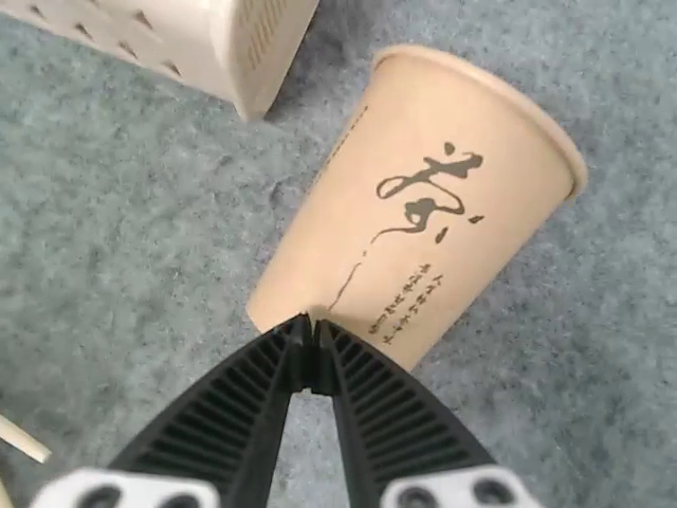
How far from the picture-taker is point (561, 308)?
0.185 metres

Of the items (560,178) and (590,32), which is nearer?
(560,178)

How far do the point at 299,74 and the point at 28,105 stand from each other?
0.107m

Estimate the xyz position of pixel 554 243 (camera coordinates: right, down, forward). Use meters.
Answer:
(0.085, -0.002, 0.187)

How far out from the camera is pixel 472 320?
0.184m

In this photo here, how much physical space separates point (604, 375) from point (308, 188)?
133mm

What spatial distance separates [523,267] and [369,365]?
10.4 cm

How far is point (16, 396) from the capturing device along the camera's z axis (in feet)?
0.586

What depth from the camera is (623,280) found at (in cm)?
18.6

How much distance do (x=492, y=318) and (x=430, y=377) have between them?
0.108 ft

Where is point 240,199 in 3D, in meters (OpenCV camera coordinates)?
(-0.036, -0.019, 0.186)

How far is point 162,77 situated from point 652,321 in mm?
212

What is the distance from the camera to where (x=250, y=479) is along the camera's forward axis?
0.274 ft

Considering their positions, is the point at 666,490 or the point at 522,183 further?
the point at 666,490

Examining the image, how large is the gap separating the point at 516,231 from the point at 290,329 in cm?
6.7

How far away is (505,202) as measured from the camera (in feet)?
0.414

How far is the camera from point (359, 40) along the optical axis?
19.2 cm

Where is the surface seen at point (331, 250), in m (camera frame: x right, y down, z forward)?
(-0.001, 0.001, 0.140)

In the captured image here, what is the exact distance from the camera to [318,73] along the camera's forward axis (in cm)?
19.0

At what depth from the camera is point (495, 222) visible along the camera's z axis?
129 millimetres
